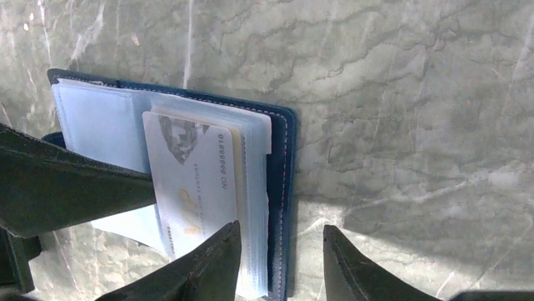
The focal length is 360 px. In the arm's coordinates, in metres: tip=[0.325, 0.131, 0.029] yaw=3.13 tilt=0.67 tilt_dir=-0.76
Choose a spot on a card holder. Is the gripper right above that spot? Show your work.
Card holder: pixel (283, 117)
Spot straight below the gripper: (303, 211)
Error right in the picture ≈ -0.007 m
Error up in the picture ≈ 0.043 m
Picture right, in the arm's axes = (cos(yaw), sin(yaw)) = (cos(3.13), sin(3.13)) = (-1.000, 0.012)
Picture up, in the arm's axes = (-sin(yaw), cos(yaw)) = (-0.012, -1.000)
Move = error right × picture right + error up × picture up = -0.007 × (-1.000, 0.012) + 0.043 × (-0.012, -1.000) = (0.006, -0.043) m
New position = tip + move = (0.325, 0.131) + (0.006, -0.043) = (0.331, 0.088) m
Length of the move = √(0.006² + (-0.043)²) = 0.043 m
Lined up (within 0.02 m)? 0.043 ≥ 0.02, so no
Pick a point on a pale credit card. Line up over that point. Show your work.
Pale credit card: pixel (190, 146)
Spot straight below the gripper: (303, 211)
Error right in the picture ≈ -0.048 m
Error up in the picture ≈ 0.027 m
Picture right, in the arm's axes = (cos(yaw), sin(yaw)) = (cos(3.13), sin(3.13)) = (-1.000, 0.012)
Picture up, in the arm's axes = (-sin(yaw), cos(yaw)) = (-0.012, -1.000)
Move = error right × picture right + error up × picture up = -0.048 × (-1.000, 0.012) + 0.027 × (-0.012, -1.000) = (0.048, -0.028) m
New position = tip + move = (0.325, 0.131) + (0.048, -0.028) = (0.373, 0.103) m
Length of the move = √(0.048² + (-0.028)²) = 0.056 m
Lined up before the move (within 0.02 m)? 0.056 ≥ 0.02, so no
